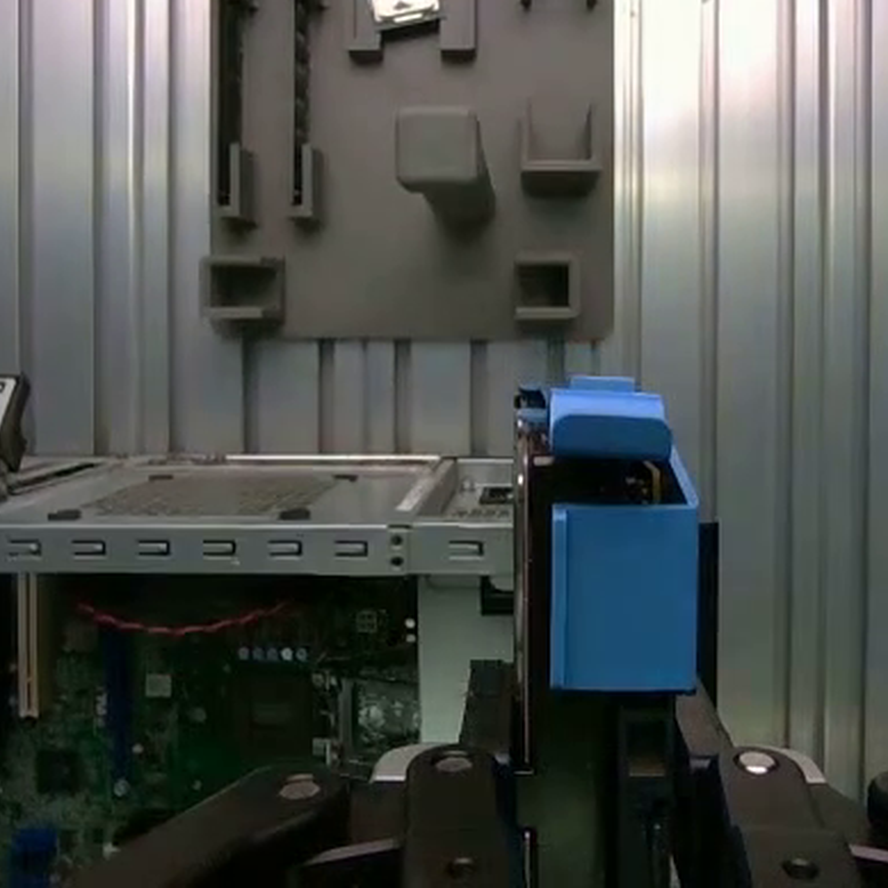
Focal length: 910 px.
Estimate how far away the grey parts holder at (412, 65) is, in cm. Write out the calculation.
Real size ~ 19.9 cm
Opposite edges: (213, 122), (612, 122)
Apparent size = 612 - 213 = 399 px
Distance = focal length * real size / apparent size = 910 * 19.9 / 399 = 45.4 cm
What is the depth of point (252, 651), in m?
0.45
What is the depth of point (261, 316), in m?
0.43
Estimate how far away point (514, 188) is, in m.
0.46
